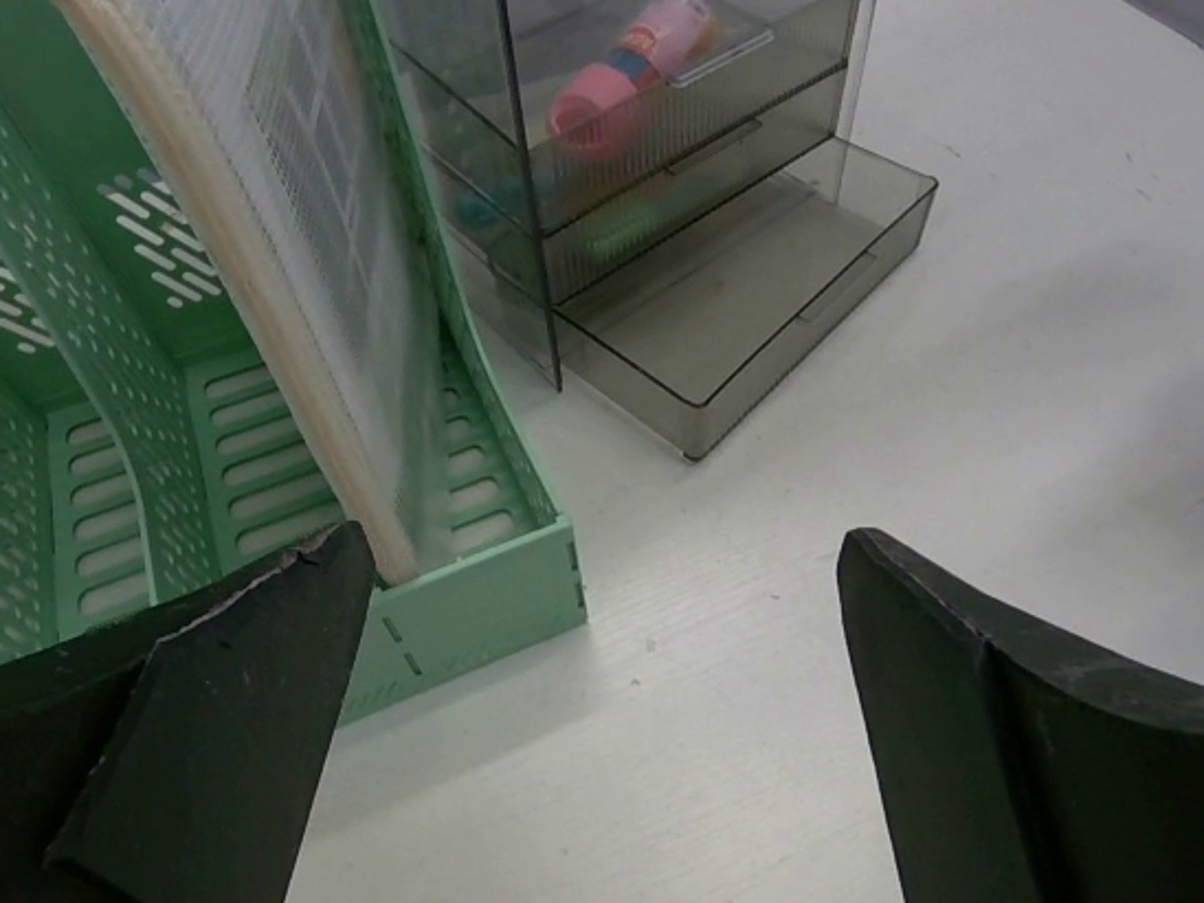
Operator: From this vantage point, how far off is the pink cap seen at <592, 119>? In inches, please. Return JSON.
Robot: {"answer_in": 15.9}
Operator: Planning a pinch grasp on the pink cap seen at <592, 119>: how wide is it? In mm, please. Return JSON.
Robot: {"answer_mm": 40}
